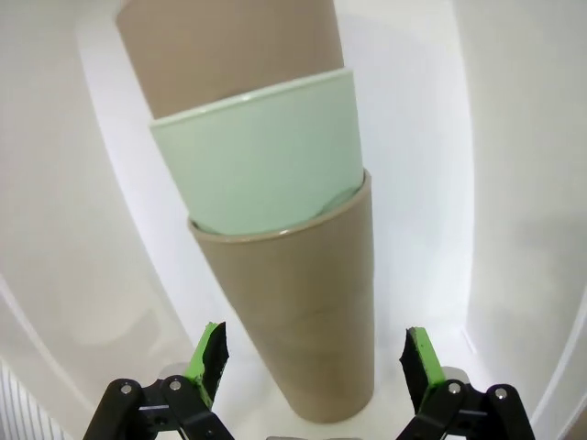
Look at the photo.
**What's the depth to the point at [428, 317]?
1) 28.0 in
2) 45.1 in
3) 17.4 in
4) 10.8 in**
4) 10.8 in

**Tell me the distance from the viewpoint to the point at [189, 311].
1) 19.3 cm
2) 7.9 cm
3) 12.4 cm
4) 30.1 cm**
4) 30.1 cm

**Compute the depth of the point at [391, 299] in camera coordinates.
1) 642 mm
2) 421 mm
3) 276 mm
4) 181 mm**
3) 276 mm

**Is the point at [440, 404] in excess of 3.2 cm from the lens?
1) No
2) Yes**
2) Yes

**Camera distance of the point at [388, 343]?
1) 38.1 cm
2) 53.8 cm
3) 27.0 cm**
3) 27.0 cm

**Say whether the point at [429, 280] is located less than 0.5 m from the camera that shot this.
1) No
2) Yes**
2) Yes

